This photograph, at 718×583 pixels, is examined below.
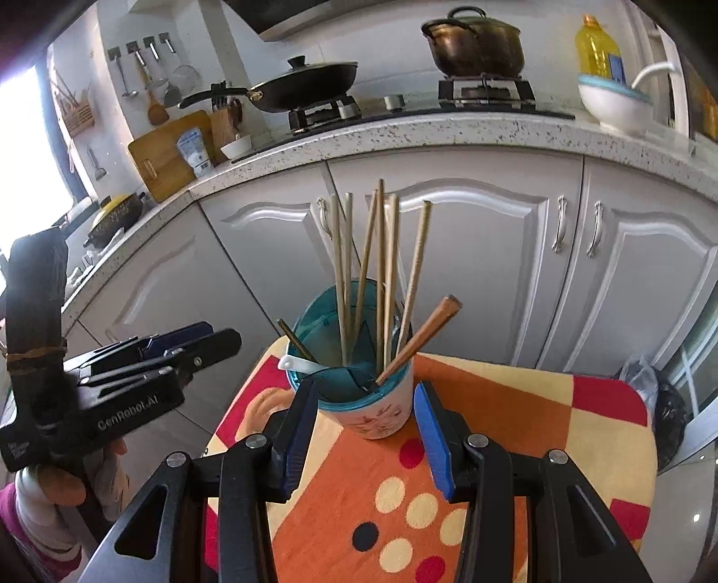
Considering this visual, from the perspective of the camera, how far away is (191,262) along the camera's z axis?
0.67 m

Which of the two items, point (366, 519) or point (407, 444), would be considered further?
point (407, 444)

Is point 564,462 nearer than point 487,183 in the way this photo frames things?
Yes

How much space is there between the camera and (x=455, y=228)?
1.506ft

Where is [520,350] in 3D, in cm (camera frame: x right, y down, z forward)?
(40.7, 8.3, 62.3)

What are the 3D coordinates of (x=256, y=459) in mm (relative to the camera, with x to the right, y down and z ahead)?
(-31, 42, 71)

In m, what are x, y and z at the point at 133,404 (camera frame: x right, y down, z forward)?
(-0.094, 0.035, 0.081)

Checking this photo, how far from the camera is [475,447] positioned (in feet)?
0.25

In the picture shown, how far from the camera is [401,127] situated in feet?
1.09

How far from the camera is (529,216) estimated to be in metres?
0.38

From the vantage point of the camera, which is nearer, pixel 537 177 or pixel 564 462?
pixel 564 462

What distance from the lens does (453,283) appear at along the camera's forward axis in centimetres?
55.4

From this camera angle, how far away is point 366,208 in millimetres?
499

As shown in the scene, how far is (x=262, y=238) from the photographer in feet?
2.19

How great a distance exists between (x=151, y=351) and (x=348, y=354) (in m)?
0.19

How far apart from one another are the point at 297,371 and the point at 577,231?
48.2 cm

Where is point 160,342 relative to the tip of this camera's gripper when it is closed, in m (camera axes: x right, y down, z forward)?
(-0.143, -0.019, 0.028)

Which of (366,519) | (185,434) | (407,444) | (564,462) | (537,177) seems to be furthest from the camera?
(185,434)

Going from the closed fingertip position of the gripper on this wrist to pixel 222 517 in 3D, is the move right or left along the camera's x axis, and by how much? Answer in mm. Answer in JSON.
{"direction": "left", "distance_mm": 34}

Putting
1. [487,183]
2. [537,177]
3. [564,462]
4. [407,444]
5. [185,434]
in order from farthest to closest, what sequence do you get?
[185,434], [487,183], [537,177], [407,444], [564,462]

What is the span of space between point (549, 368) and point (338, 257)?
2.229ft

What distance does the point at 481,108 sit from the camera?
0.32 m

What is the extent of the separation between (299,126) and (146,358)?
68.6 cm

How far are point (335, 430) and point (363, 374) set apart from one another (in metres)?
0.10

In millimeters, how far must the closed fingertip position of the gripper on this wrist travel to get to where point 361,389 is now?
145

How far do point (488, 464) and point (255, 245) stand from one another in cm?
75.2

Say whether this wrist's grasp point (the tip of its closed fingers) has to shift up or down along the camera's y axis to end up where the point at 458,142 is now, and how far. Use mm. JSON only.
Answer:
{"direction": "up", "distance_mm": 289}
